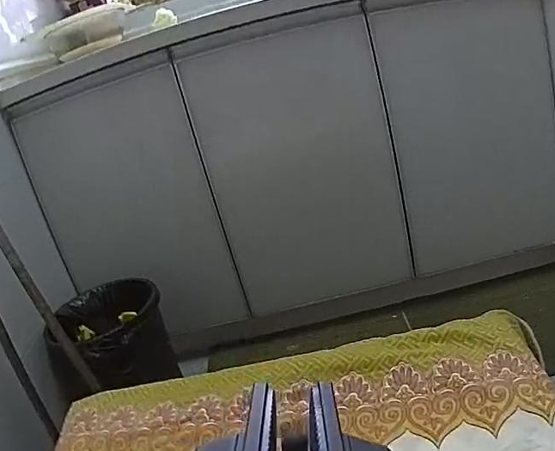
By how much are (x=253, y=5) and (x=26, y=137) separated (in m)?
0.562

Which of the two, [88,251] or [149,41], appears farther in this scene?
[88,251]

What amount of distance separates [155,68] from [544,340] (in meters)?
0.985

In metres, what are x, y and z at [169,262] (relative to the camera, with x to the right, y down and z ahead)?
(-0.244, 0.082, 1.183)

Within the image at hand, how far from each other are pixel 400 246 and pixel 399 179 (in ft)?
0.520

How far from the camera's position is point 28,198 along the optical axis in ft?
3.564

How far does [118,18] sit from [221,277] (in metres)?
0.690

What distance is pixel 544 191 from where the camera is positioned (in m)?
1.141

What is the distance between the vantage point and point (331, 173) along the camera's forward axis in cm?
111.8

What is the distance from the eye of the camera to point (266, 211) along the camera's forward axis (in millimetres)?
1145

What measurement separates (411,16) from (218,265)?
683 mm

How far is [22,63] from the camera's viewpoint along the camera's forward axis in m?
1.154

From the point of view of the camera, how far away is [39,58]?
1244 millimetres

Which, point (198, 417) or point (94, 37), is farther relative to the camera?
point (94, 37)

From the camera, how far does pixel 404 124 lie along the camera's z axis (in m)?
1.080

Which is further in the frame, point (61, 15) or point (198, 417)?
point (61, 15)

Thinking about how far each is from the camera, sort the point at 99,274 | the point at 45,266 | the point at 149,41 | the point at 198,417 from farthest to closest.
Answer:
the point at 99,274, the point at 45,266, the point at 149,41, the point at 198,417

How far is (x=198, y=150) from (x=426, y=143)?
0.483 metres

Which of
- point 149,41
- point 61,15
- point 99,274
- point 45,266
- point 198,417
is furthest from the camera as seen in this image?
point 61,15

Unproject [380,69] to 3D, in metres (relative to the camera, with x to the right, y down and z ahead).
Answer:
(0.206, -0.321, 1.036)

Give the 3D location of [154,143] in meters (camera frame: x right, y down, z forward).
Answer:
(-0.257, -0.175, 1.082)

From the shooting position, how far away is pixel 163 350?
102.2cm

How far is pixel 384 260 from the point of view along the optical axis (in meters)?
1.201
